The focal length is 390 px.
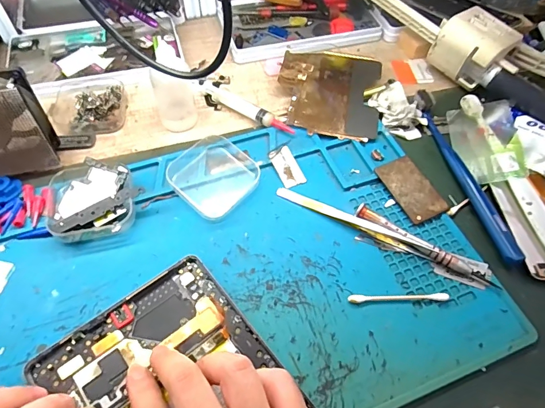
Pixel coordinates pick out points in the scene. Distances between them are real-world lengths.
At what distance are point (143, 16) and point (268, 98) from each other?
0.600 feet

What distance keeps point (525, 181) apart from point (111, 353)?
1.127ft

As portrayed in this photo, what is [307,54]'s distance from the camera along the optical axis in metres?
0.416

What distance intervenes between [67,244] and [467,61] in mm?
396

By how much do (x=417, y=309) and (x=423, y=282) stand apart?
22 millimetres

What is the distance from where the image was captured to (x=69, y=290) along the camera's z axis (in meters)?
0.283

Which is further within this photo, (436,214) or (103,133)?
(103,133)

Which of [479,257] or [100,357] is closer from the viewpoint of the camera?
[100,357]

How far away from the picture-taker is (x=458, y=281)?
0.292 meters

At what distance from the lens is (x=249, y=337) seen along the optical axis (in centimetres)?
26.0

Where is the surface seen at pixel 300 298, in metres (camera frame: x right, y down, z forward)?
(0.020, 0.068, 0.282)

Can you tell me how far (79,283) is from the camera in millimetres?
286

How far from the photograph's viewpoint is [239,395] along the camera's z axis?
19.8 centimetres

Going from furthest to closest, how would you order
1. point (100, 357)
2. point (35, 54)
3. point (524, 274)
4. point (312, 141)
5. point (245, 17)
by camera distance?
1. point (245, 17)
2. point (35, 54)
3. point (312, 141)
4. point (524, 274)
5. point (100, 357)

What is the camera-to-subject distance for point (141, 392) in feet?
0.742

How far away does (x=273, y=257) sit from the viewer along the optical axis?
30.0 centimetres

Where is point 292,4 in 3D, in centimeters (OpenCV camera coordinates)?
(2.4, -23.9, 46.9)

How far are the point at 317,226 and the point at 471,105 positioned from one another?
203mm

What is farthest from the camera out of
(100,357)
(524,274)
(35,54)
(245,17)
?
(245,17)

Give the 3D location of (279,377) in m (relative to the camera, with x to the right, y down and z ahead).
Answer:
(0.004, 0.096, 0.218)

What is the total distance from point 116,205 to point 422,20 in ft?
1.178

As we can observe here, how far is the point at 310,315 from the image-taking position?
0.276 m
